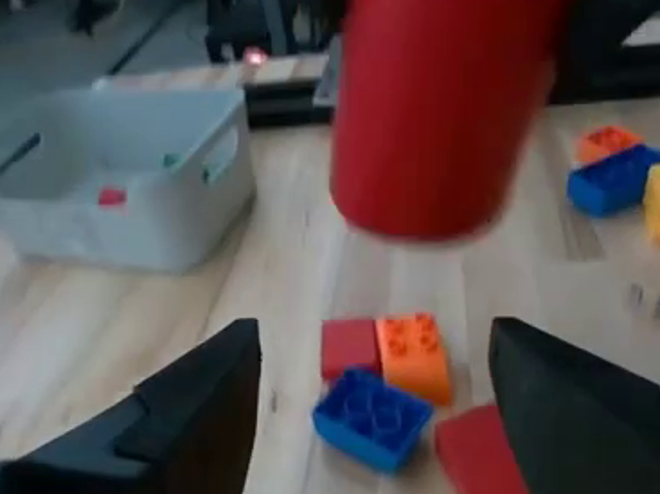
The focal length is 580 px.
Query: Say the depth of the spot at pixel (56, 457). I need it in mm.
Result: About 58 millimetres from the camera.
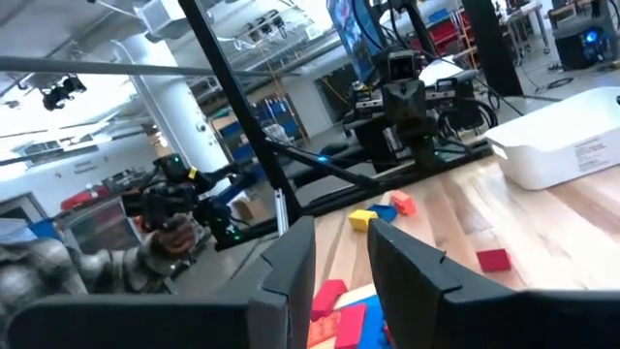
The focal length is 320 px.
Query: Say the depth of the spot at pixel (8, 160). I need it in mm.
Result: About 4170 millimetres from the camera.
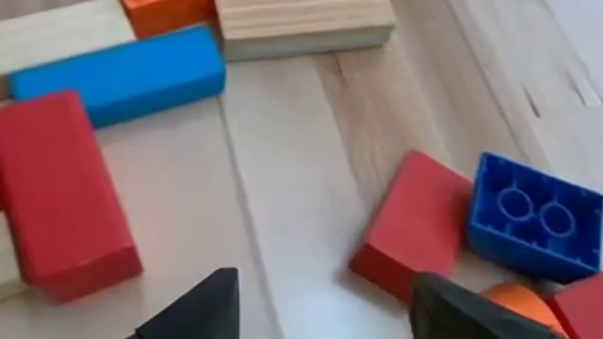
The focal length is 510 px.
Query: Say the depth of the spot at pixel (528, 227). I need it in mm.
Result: About 184 millimetres from the camera.
